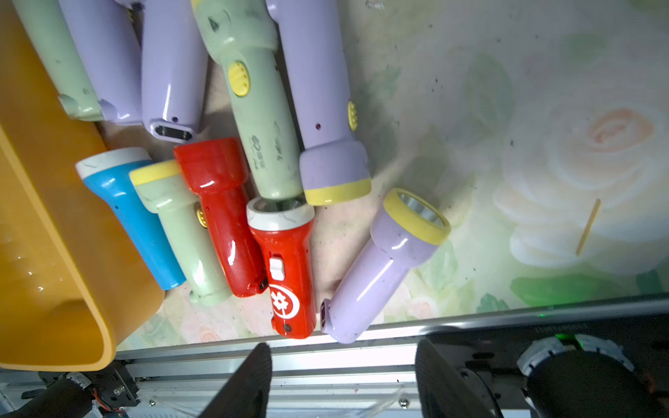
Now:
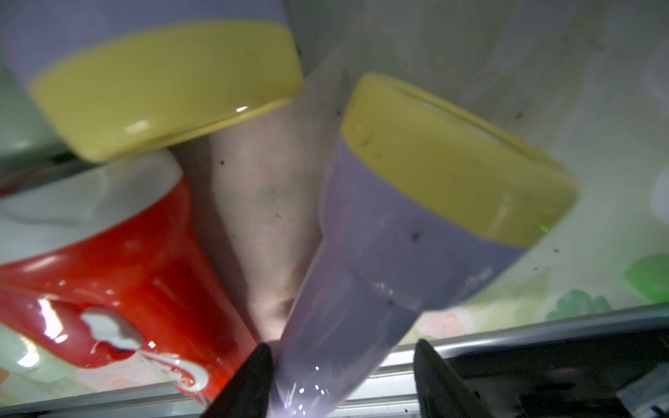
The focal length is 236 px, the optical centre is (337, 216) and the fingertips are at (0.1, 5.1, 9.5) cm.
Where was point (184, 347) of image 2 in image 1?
[296, 287]
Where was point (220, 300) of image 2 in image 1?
[310, 271]
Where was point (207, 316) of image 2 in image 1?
[306, 275]
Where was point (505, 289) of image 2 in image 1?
[453, 289]
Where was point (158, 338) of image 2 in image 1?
[289, 278]
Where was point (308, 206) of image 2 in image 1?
[359, 231]
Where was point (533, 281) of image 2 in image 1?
[466, 286]
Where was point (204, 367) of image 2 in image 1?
[299, 303]
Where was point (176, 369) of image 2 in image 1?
[288, 299]
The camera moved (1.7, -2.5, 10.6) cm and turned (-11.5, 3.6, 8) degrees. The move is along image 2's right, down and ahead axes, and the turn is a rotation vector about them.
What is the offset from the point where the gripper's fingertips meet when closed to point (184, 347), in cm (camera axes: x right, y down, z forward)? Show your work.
In image 1: (296, 287)
Lens distortion: small
With the camera's turn undone = (296, 287) rotated by (11.5, -3.6, -8) degrees = (289, 244)
Shift in x = 289 − 184 = 105 px
Pixels from centre = 289 − 337 = -48 px
Depth = (focal length × move right − pixels from centre × move ahead) ÷ shift = (236 × 1.7 − (-48) × 10.6) ÷ 105 = (401.2 − (-508.8)) ÷ 105 = 910 ÷ 105 = 8.7 cm
Right of the camera ≈ -5.6 cm
Down from the camera ≈ 4.5 cm
Offset = (right, down, depth) − fingertips = (-5.6, 4.5, 8.7) − (0.1, 5.1, 9.5) = (-5.7, -0.6, -0.8) cm
Is that point where the fingertips would close? no
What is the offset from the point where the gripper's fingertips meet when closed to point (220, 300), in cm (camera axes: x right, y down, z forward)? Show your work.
In image 1: (310, 271)
Lens distortion: small
With the camera's turn undone = (310, 271) rotated by (11.5, -3.6, -8) degrees = (300, 227)
Shift in x = 300 − 220 = 80 px
Pixels from centre = 300 − 337 = -37 px
Depth = (focal length × move right − pixels from centre × move ahead) ÷ shift = (236 × 1.7 − (-37) × 10.6) ÷ 80 = (401.2 − (-392.2)) ÷ 80 = 793.4 ÷ 80 = 9.9 cm
Right of the camera ≈ -4.9 cm
Down from the camera ≈ 3.3 cm
Offset = (right, down, depth) − fingertips = (-4.9, 3.3, 9.9) − (0.1, 5.1, 9.5) = (-5.0, -1.8, 0.4) cm
Is that point where the fingertips would close? no
